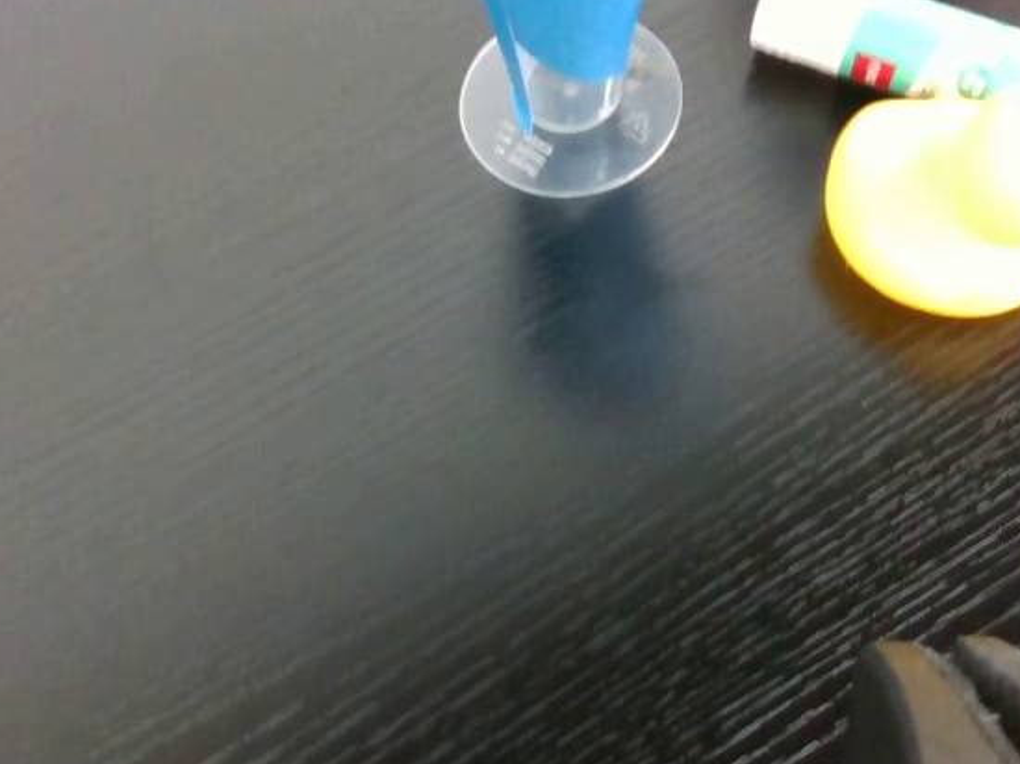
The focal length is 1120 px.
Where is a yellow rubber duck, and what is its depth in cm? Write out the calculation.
Position in the image: (959, 199)
Edges: (961, 99), (961, 316)
Span in pixels = 316 - 99 = 217 px
Real span ~ 4.3 cm
Depth = focal length * real span / span in pixels = 1120 * 4.3 / 217 = 22.2 cm
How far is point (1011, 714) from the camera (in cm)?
9.6
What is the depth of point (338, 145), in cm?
27.1
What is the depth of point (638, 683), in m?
0.21
